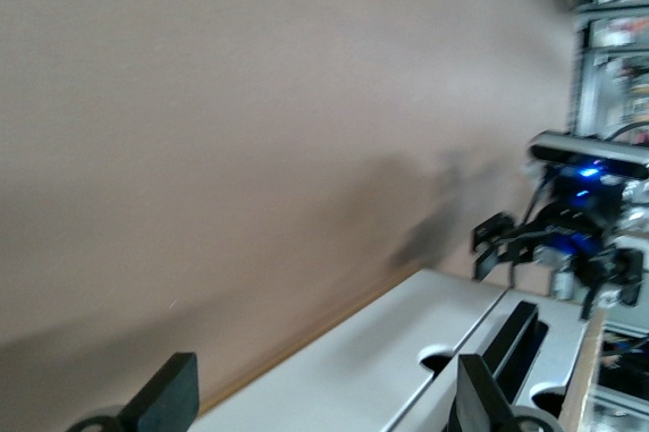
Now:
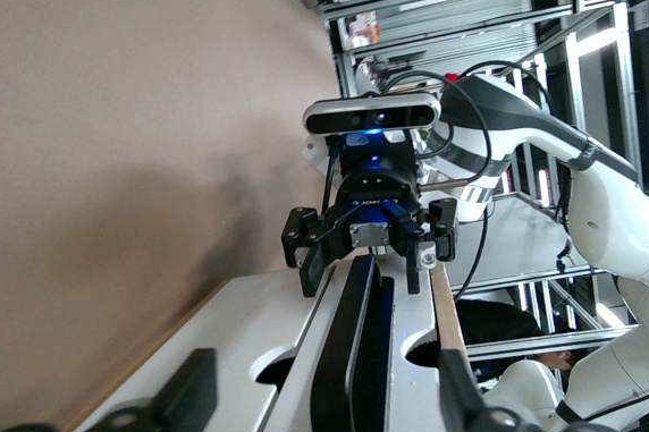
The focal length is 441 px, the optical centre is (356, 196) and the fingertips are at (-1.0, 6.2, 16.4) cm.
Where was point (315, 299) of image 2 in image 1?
[481, 315]
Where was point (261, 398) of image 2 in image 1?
[420, 379]
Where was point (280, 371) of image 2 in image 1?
[438, 364]
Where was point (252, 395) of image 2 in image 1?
[414, 374]
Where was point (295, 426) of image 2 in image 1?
[436, 412]
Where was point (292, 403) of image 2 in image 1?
[439, 393]
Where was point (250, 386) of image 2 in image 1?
[413, 366]
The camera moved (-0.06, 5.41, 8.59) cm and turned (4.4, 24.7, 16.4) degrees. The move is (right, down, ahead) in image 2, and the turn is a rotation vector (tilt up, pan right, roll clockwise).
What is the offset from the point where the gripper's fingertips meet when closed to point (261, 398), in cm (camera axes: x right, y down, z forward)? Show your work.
In image 1: (420, 379)
Lens distortion: small, but the point shifts too little to triangulate reliably
Depth by eye ≈ 21.6 cm
Right of the camera = (x - centre x) · depth / focal length = (261 - 356) · 21.6 / 441 = -4.7 cm
Down from the camera = (y - centre y) · depth / focal length = (398 - 196) · 21.6 / 441 = 9.9 cm
Offset = (right, down, depth) - fingertips = (-4.7, 9.9, 21.6) - (-1.0, 6.2, 16.4) = (-3.7, 3.7, 5.2) cm
Would the fingertips close on that exact spot? no
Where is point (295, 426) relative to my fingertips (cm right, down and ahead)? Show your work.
In image 1: (436, 412)
Lens distortion: small, but the point shifts too little to triangulate reliably
Depth by eye ≈ 19.0 cm
Right of the camera = (x - centre x) · depth / focal length = (295 - 356) · 19.0 / 441 = -2.6 cm
Down from the camera = (y - centre y) · depth / focal length = (426 - 196) · 19.0 / 441 = 9.9 cm
Offset = (right, down, depth) - fingertips = (-2.6, 9.9, 19.0) - (-1.0, 6.2, 16.4) = (-1.6, 3.7, 2.6) cm
Would the fingertips close on that exact spot? no
